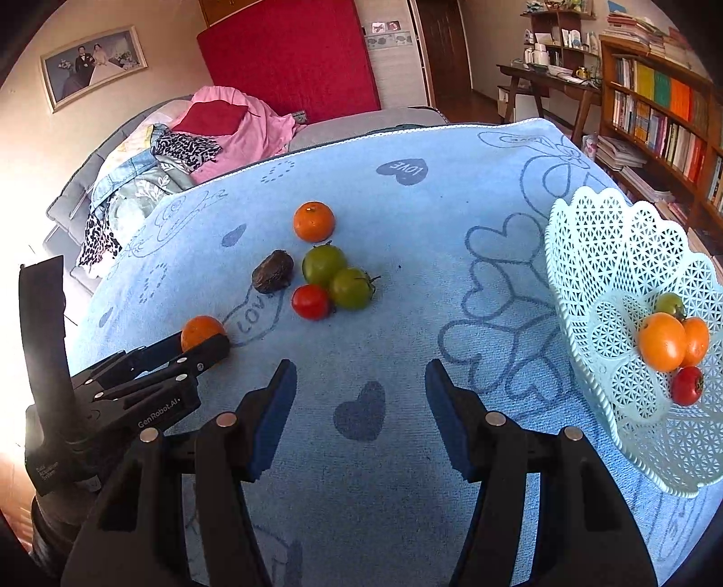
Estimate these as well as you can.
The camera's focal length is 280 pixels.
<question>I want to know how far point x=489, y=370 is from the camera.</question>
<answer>14.9 cm.</answer>
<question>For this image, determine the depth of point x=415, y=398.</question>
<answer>15.3 cm.</answer>
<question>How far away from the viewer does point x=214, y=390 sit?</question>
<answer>18.4 cm.</answer>
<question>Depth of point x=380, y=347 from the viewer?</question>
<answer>17.9 cm.</answer>
